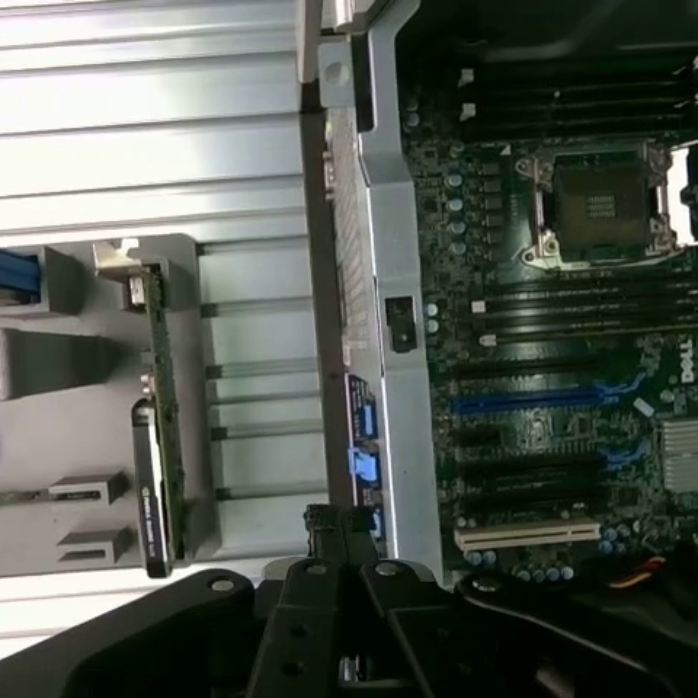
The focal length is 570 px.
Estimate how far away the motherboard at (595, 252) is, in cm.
34.9
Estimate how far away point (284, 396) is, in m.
0.371
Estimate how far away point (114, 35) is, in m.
0.366
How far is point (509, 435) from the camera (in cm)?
35.4
